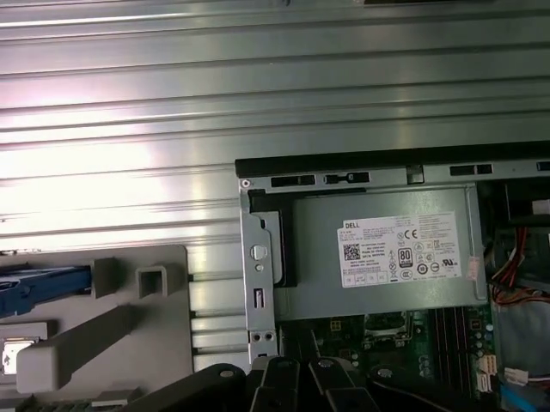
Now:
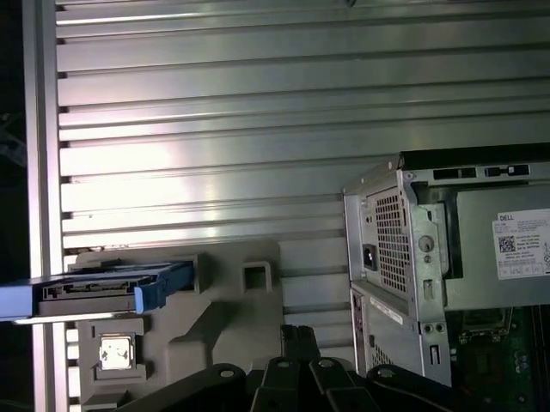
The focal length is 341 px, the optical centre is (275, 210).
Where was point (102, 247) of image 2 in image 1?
[15, 251]
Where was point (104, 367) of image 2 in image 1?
[6, 372]
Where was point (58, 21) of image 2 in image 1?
out of view
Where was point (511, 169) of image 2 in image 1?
[351, 176]
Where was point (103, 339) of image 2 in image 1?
[6, 343]
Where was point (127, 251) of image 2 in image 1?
[39, 256]
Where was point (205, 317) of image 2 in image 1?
[93, 321]
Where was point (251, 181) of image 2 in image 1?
[161, 186]
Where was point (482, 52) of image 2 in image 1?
[395, 56]
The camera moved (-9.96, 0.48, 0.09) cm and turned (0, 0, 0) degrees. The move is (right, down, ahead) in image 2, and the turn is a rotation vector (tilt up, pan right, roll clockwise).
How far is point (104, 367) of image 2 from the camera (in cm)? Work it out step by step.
Same point in image 1: (6, 372)
Lens distortion: small
Without the rotation = (6, 372) rotated by (0, 0, 0) degrees = (6, 372)
Shift in x = 6 − 104 = -98 px
Pixels from centre = 6 − 275 = -269 px
Depth = (focal length × move right − pixels from centre × move ahead) ÷ shift = (341 × (-9.96) − (-269) × 0.09) ÷ (-98) = (-3396.36 − (-24.21)) ÷ (-98) = -3372.15 ÷ (-98) = 34.4 cm
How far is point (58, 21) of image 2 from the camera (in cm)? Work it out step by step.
Same point in image 1: out of view, so can't triangulate
Depth ≈ 38.3 cm
